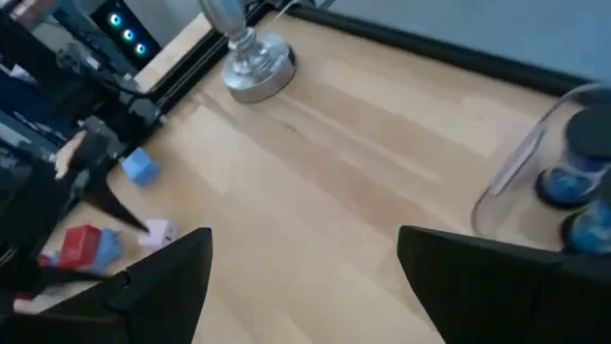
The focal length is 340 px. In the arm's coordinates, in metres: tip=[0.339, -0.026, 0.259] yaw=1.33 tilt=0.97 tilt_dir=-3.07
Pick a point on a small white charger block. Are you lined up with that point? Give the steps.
Small white charger block: at (163, 229)
Spot straight below the gripper: (405, 339)
Error right in the image ≈ -0.302 m
Error up in the image ≈ 0.156 m
Image right, in the arm's axes = (cos(yaw), sin(yaw)) = (cos(1.33), sin(1.33)) = (0.238, 0.971)
Image up, in the arm's axes = (-sin(yaw), cos(yaw)) = (-0.971, 0.238)
Move = error right × image right + error up × image up = -0.302 × (0.238, 0.971) + 0.156 × (-0.971, 0.238) = (-0.223, -0.256) m
Target = tip + move = (0.339, -0.026) + (-0.223, -0.256) = (0.116, -0.282) m
Distance to move = √((-0.223)² + (-0.256)²) = 0.340 m
Lined up (within 0.02 m)? 0.340 ≥ 0.02, so no
